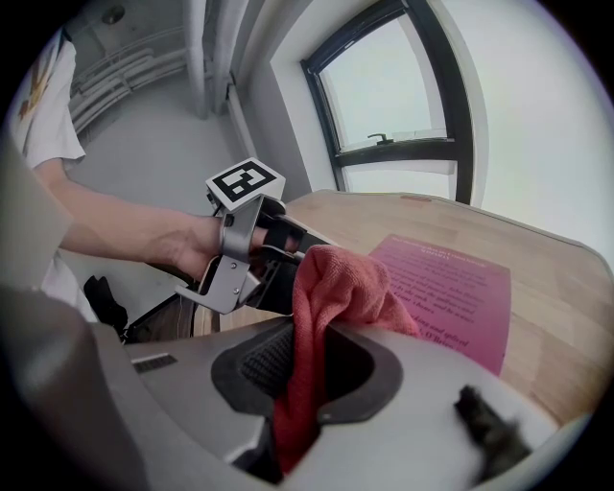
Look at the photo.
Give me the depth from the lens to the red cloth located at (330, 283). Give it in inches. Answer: Looks like 3.7in.
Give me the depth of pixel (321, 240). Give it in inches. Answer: Looks like 5.4in.
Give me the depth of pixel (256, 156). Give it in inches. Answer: Looks like 52.8in.
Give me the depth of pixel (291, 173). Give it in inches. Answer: Looks like 48.9in.
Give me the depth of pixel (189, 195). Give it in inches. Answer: Looks like 57.0in.
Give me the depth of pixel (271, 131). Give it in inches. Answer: Looks like 45.0in.
